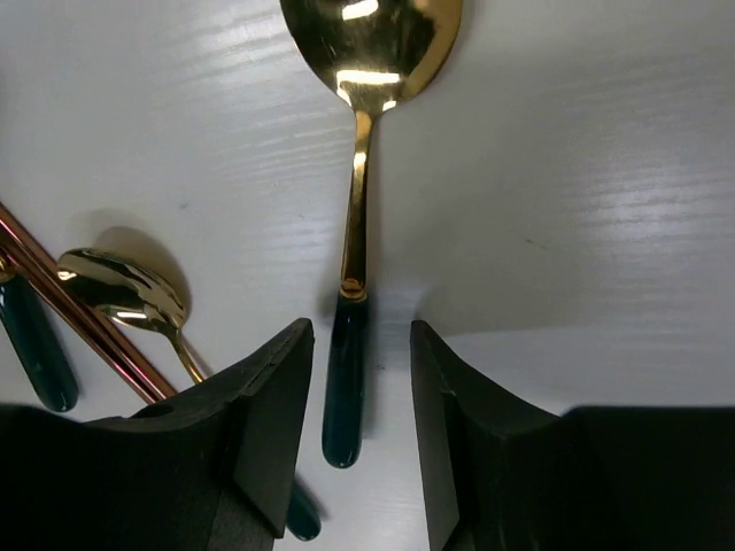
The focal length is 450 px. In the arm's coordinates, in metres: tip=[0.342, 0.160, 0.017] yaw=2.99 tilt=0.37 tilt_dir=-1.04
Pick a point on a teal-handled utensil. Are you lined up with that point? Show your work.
Teal-handled utensil: at (41, 356)
Going straight down, the gripper lands at: (359, 330)
Gap right in the picture ≈ -0.144 m
Gap up in the picture ≈ -0.040 m
Picture right, in the arm's axes = (cos(yaw), sin(yaw)) = (cos(2.99), sin(2.99)) = (-0.989, 0.151)
Picture up, in the arm's axes = (-sin(yaw), cos(yaw)) = (-0.151, -0.989)
Move = gap right * picture right + gap up * picture up = -0.144 * (-0.989, 0.151) + (-0.040) * (-0.151, -0.989) = (0.148, 0.018) m
New position = tip + move = (0.342, 0.160) + (0.148, 0.018) = (0.490, 0.178) m
Length of the move = sqrt(0.148^2 + 0.018^2) = 0.149 m
Lined up (within 0.02 m)? 0.149 >= 0.02, so no
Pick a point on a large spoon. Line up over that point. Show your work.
Large spoon: at (110, 284)
Going straight down, the gripper lands at: (359, 330)
Gap right in the picture ≈ -0.080 m
Gap up in the picture ≈ 0.014 m
Picture right, in the arm's axes = (cos(yaw), sin(yaw)) = (cos(2.99), sin(2.99)) = (-0.989, 0.151)
Picture up, in the arm's axes = (-sin(yaw), cos(yaw)) = (-0.151, -0.989)
Move = gap right * picture right + gap up * picture up = -0.080 * (-0.989, 0.151) + 0.014 * (-0.151, -0.989) = (0.077, -0.026) m
New position = tip + move = (0.342, 0.160) + (0.077, -0.026) = (0.419, 0.134) m
Length of the move = sqrt(0.077^2 + (-0.026)^2) = 0.081 m
Lined up to begin with (within 0.02 m)? 0.081 >= 0.02, so no
